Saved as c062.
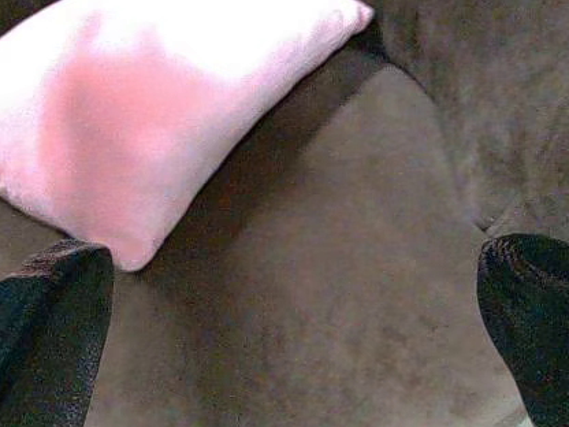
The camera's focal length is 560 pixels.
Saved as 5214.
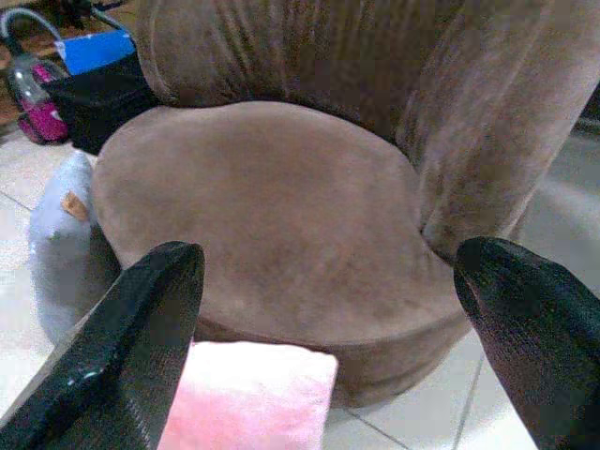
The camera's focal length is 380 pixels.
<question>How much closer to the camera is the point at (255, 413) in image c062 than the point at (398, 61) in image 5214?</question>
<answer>0.287 metres</answer>
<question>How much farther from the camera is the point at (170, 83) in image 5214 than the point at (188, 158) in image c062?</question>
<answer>0.411 metres</answer>
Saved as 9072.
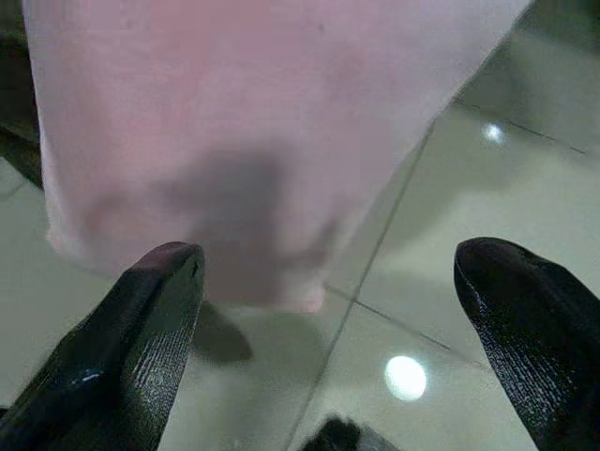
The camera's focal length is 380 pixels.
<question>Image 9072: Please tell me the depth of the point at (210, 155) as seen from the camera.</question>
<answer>0.219 metres</answer>
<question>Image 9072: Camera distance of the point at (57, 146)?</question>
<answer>0.235 metres</answer>
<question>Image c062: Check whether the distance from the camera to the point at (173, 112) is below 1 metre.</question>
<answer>yes</answer>
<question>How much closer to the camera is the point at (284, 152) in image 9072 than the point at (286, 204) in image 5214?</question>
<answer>0.366 metres</answer>
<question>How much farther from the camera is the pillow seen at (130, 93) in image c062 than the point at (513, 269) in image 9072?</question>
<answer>0.371 metres</answer>
